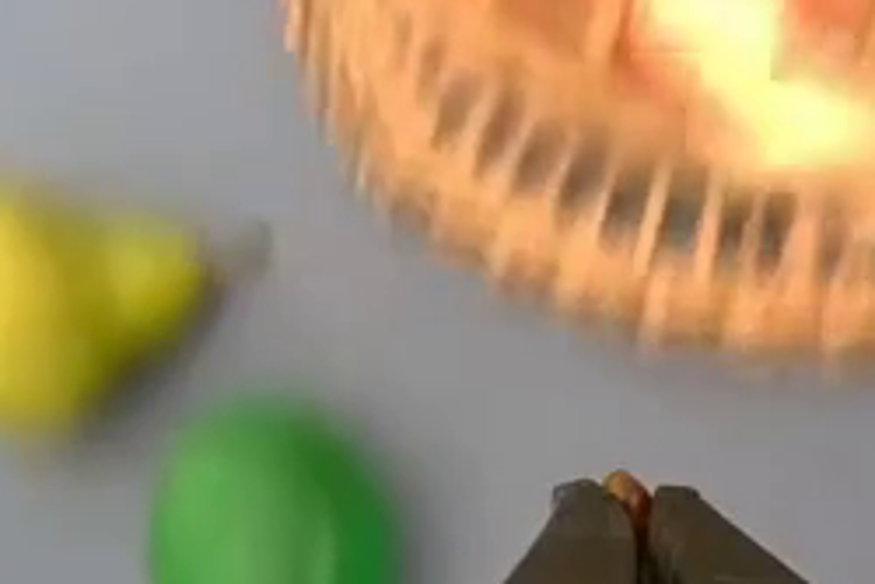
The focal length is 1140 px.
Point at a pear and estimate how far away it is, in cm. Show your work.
Location: (40, 292)
Opposite edges: (5, 433), (62, 202)
Apparent span = √((62 − 5)² + (433 − 202)²) = 238 px
Real span ≈ 7.3 cm
Distance = focal length × real span ÷ apparent span = 1140 × 7.3 ÷ 238 = 35.0 cm
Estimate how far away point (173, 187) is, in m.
0.398
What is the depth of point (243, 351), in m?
0.376
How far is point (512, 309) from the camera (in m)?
0.359
